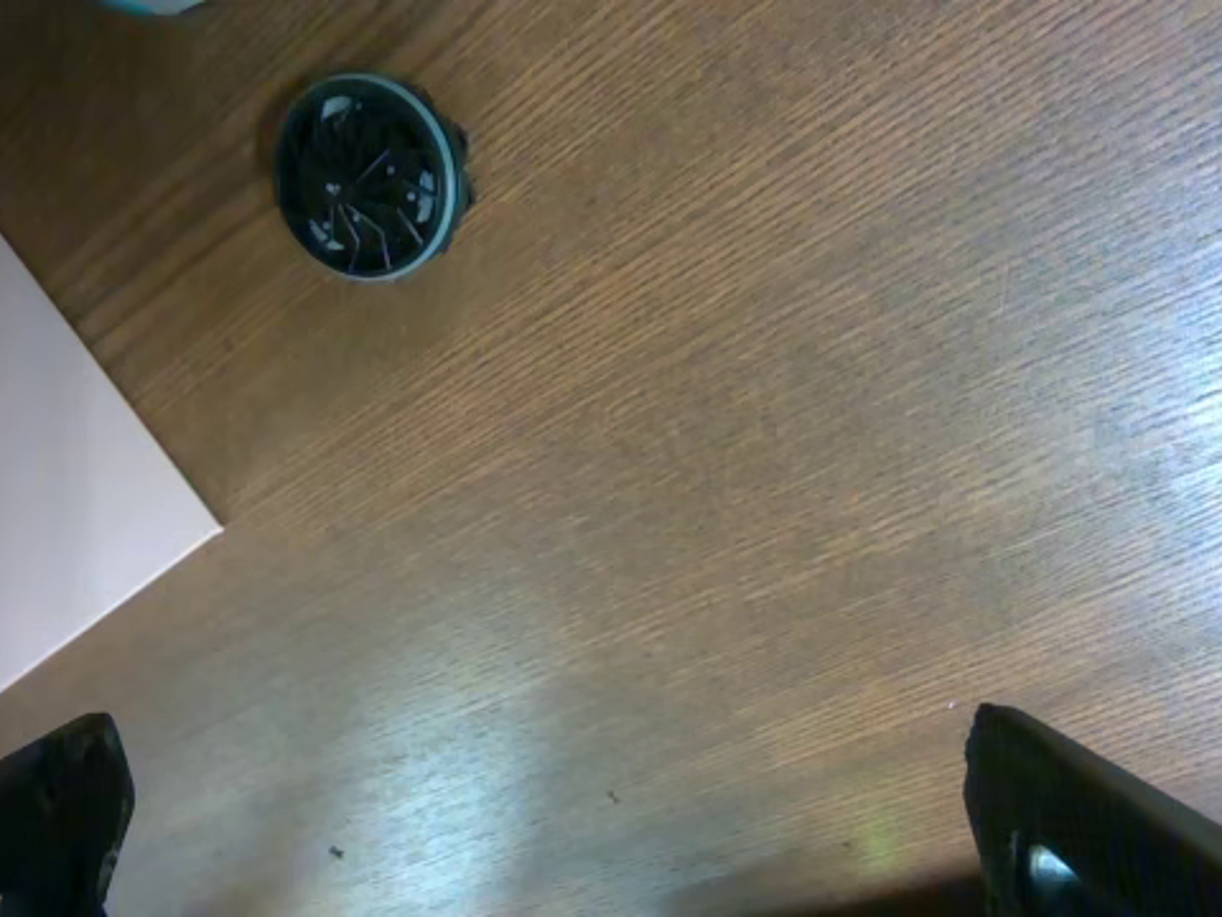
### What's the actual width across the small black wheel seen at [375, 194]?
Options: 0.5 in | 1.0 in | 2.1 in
2.1 in

